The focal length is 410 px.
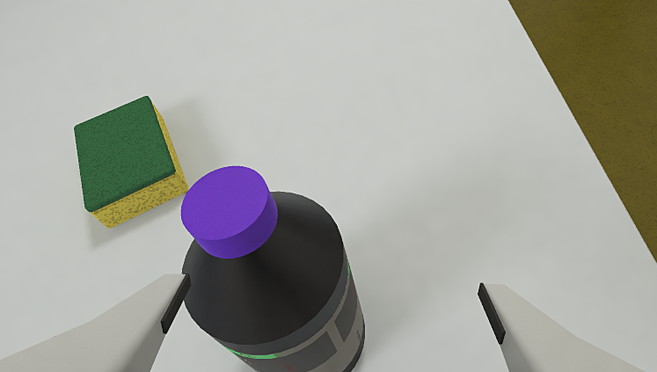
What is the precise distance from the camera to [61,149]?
392 mm

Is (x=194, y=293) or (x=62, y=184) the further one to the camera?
(x=62, y=184)

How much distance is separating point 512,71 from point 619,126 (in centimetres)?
139.3

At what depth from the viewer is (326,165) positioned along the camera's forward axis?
1.075 ft

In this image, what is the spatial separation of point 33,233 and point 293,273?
0.291 metres

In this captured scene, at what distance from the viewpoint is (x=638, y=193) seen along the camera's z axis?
126.8 centimetres

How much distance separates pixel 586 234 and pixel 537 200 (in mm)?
36

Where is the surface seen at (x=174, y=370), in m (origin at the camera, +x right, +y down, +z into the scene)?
(-0.093, 0.112, 0.251)

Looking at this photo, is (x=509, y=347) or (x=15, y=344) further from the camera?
(x=15, y=344)

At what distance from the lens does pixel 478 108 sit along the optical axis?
338 mm

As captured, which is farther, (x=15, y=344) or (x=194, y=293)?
(x=15, y=344)

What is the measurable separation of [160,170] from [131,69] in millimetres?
206

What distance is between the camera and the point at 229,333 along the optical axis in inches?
6.00

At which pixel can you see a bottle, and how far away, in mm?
[272,280], 146 mm

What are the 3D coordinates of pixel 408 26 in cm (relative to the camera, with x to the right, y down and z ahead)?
(8.4, -16.7, 42.3)

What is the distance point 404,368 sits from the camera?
230mm

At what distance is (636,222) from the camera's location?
121.2cm

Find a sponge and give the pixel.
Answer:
(127, 163)

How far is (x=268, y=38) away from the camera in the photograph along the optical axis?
1.479ft
